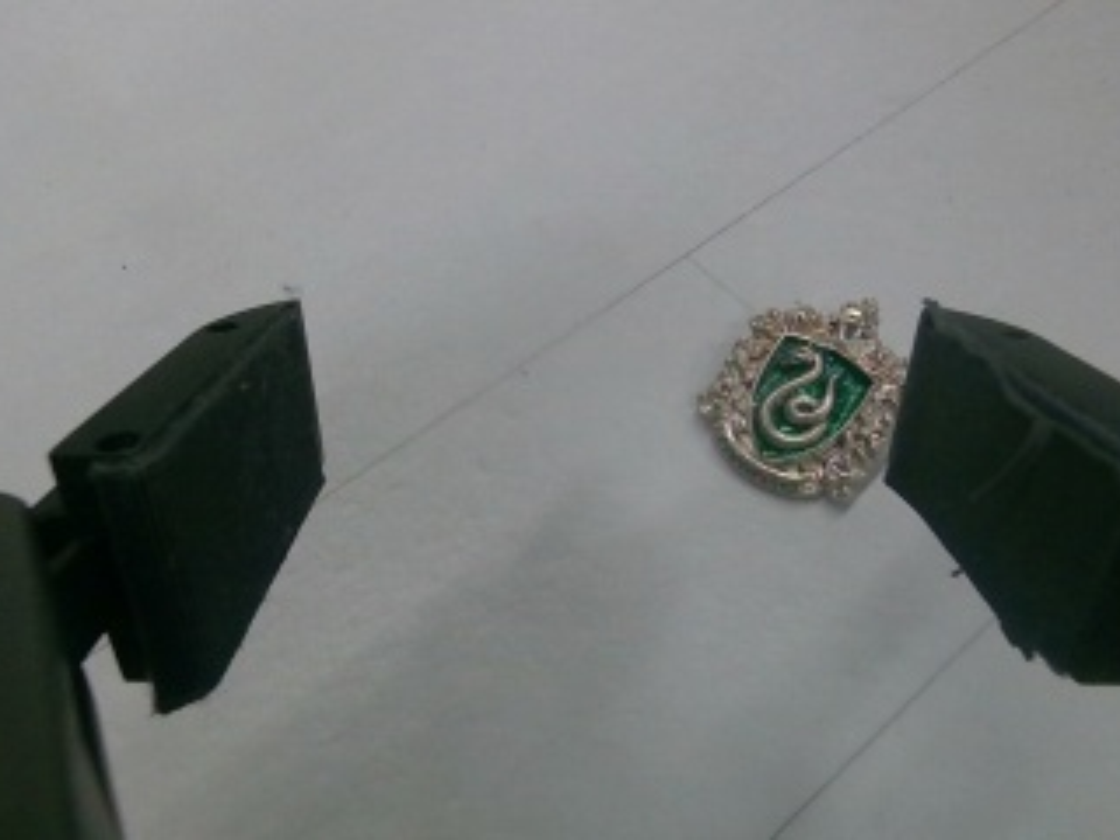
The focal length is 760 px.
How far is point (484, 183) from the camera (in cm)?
18.9
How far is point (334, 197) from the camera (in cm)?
19.0
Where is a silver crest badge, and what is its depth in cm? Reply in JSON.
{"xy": [799, 400], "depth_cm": 14.0}
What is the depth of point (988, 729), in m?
0.12
